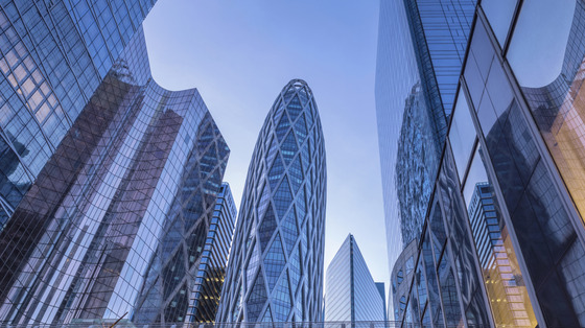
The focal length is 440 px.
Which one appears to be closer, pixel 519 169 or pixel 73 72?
pixel 519 169

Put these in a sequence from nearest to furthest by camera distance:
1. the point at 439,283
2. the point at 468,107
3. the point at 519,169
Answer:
1. the point at 519,169
2. the point at 468,107
3. the point at 439,283

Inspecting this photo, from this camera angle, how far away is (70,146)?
76475mm

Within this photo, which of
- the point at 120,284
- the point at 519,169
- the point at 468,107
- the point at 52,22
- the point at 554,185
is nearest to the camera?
the point at 554,185

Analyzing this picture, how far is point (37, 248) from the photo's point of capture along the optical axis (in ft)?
254

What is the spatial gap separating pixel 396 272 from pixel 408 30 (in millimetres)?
37127

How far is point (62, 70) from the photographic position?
48.7 meters

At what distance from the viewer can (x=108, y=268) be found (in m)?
74.7

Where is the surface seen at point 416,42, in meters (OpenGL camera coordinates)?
(16.45, 16.06, -56.91)

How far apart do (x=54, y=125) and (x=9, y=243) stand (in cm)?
3021

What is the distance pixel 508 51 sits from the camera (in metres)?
7.51

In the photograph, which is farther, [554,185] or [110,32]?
[110,32]

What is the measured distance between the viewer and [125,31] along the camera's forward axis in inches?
2325

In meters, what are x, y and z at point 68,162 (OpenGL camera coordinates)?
(-37.41, 0.22, -77.38)

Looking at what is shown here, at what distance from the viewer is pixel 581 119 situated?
16.6ft

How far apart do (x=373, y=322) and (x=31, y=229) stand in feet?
213

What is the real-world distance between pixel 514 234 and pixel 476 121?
301 centimetres

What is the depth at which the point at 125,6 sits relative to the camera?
57375 mm

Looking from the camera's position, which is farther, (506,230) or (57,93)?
(57,93)

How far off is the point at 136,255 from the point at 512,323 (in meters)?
76.4

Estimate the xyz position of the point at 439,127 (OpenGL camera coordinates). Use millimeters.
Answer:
(14221, 3473, -41267)

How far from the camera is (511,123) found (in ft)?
23.7

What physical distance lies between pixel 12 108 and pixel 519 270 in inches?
1848
